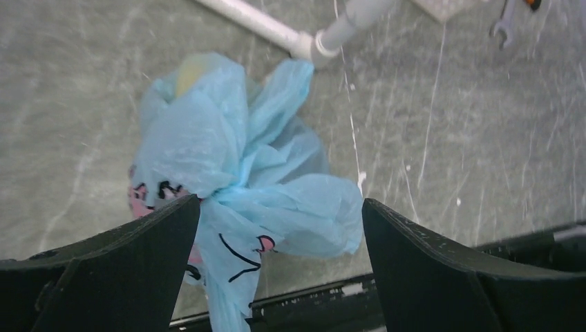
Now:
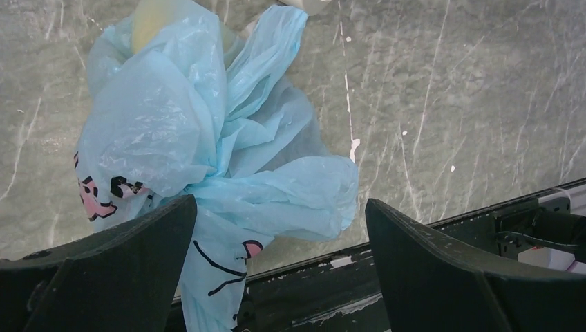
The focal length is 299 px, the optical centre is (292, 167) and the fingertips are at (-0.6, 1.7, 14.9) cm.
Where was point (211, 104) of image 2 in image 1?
[236, 128]
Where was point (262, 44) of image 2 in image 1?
[277, 88]
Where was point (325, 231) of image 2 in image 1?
[328, 235]
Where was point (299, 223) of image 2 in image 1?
[306, 225]
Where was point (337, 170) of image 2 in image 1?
[339, 186]
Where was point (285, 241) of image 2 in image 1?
[299, 265]
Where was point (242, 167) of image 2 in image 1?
[259, 182]
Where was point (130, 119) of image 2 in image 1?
[177, 137]
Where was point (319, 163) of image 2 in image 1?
[323, 180]
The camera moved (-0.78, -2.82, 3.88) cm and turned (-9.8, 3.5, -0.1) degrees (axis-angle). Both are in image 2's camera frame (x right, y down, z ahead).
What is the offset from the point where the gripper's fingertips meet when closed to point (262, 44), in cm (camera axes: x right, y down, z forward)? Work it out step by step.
Match in image 1: (277, 88)
Lens distortion: small, but the shift is too small to rely on once the turn is undone
Depth: about 22.3 cm
Right of the camera = (x - centre x) * depth / focal length = (262 - 292) * 22.3 / 299 = -2.2 cm
Down from the camera = (y - centre y) * depth / focal length = (44 - 167) * 22.3 / 299 = -9.2 cm
Offset = (right, down, depth) - fingertips = (-2.2, -9.2, 22.3) - (-0.6, 1.7, 14.9) = (-1.6, -10.9, 7.4) cm
If I closed now, would that point be between the fingertips? no
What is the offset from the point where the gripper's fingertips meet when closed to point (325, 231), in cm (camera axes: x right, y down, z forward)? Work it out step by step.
Match in image 1: (328, 235)
Lens distortion: small
Corrected for the turn = (328, 235) rotated by (9.8, -3.5, 0.1) degrees = (309, 183)
Disparity in y = 183 - 231 = -48 px
Pixels from centre = 183 - 167 = 16 px
Depth = (focal length * move down - pixels from centre * move ahead) / disparity = (299 * (-2.82) - 16 * 3.88) / (-48) = (-843.18 - 62.08) / (-48) = -905.26 / (-48) = 18.9 cm
Right of the camera = (x - centre x) * depth / focal length = (325 - 292) * 18.9 / 299 = 2.1 cm
Down from the camera = (y - centre y) * depth / focal length = (231 - 167) * 18.9 / 299 = 4.0 cm
Offset = (right, down, depth) - fingertips = (2.1, 4.0, 18.9) - (-0.6, 1.7, 14.9) = (2.7, 2.3, 4.0) cm
If I closed now, would that point be between the fingertips? no
